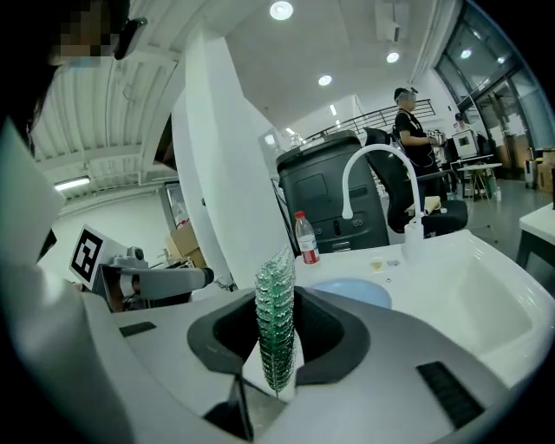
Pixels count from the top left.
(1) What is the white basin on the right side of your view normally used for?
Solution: It is a sink, used for washing things with water.
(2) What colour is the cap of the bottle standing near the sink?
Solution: Red
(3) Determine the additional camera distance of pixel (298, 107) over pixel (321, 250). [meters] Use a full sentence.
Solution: The distance from the camera to pixel (298, 107) minus the distance to pixel (321, 250) comes out to 3.49 m.
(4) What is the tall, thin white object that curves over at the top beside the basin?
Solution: A faucet
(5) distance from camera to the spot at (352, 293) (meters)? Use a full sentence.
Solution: The z-distance from the camera to the spot at (352, 293) is 0.30 m.
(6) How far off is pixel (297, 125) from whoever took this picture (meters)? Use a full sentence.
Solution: The distance between the lens and pixel (297, 125) is 5.06 m.
